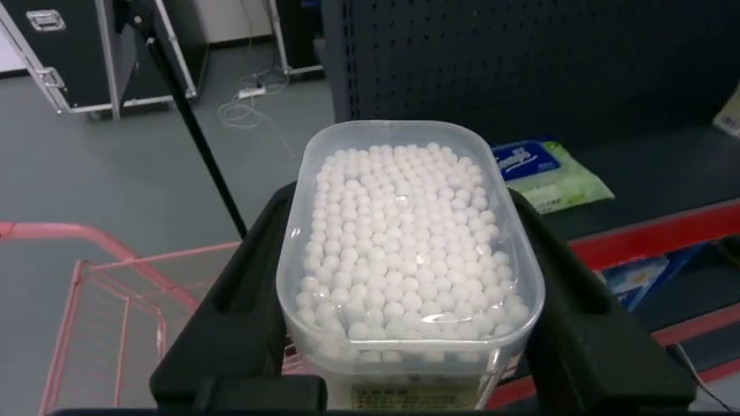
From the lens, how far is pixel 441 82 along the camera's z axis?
579mm

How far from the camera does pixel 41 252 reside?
164.6 centimetres

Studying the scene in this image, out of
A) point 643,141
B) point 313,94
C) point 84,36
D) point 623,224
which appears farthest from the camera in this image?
point 313,94

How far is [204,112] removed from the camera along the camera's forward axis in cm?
232.5

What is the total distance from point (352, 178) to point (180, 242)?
5.740 ft

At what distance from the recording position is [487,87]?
606 millimetres

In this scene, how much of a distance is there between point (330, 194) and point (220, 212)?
1.789 m

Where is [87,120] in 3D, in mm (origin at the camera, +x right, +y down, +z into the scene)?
(-1689, -553, 2278)

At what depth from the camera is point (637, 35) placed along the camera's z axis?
2.030 ft

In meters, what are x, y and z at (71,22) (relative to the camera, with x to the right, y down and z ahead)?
(-1.463, -0.936, 1.870)

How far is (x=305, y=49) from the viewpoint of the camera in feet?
7.724

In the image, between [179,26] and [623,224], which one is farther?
[179,26]

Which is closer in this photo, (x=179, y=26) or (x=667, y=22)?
(x=667, y=22)

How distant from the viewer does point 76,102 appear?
2116mm

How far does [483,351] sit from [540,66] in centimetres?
64.0

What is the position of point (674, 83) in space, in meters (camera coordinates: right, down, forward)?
(0.551, -0.232, 0.682)

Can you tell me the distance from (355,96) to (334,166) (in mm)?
456

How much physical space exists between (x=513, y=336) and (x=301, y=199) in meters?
0.069

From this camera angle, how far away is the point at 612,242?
422 mm

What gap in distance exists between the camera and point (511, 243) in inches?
4.00

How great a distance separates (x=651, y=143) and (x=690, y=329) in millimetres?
512

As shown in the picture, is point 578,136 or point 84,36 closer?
point 578,136

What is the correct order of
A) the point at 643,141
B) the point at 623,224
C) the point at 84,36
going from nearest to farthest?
the point at 623,224, the point at 643,141, the point at 84,36
